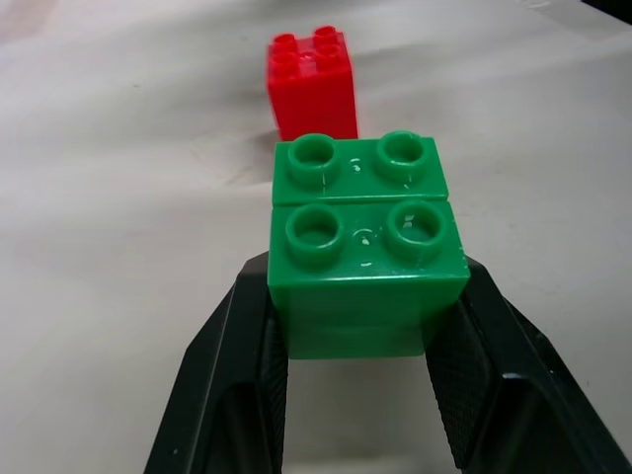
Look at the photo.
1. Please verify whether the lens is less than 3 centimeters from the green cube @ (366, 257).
No
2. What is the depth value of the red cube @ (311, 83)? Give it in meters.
About 0.131 meters
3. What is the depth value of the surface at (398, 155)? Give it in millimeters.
About 80 millimeters
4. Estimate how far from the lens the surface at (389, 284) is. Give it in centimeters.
About 6.5 centimeters
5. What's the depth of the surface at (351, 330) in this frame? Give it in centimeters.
About 7.6 centimeters
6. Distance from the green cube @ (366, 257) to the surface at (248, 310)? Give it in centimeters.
About 2.2 centimeters
